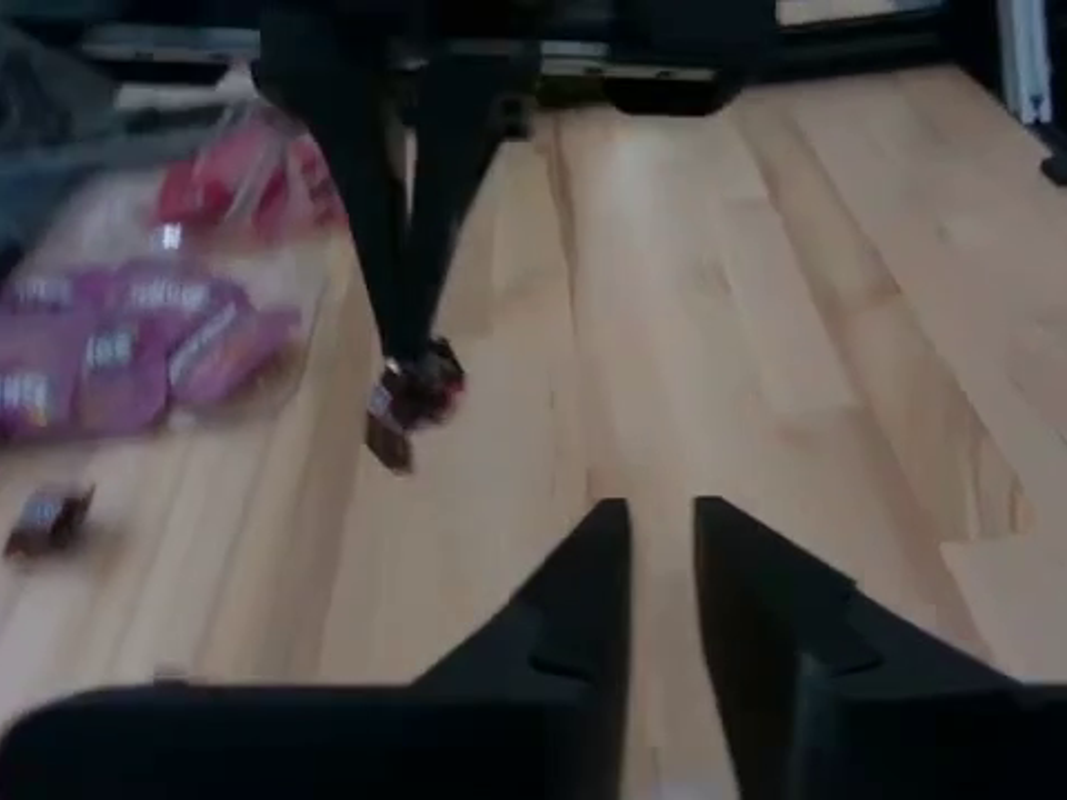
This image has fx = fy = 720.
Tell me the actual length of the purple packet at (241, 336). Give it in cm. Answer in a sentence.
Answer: The physical length of the purple packet at (241, 336) comes to roughly 7.2 cm.
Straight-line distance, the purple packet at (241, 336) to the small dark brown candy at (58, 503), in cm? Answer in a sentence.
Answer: Going straight from the purple packet at (241, 336) to the small dark brown candy at (58, 503) covers 12.1 cm.
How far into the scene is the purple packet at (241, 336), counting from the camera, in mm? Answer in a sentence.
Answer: The estimated depth of the purple packet at (241, 336) from the camera is 395 mm.
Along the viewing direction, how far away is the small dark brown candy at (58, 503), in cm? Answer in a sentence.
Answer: The small dark brown candy at (58, 503) appears at a camera distance of 31.8 cm.
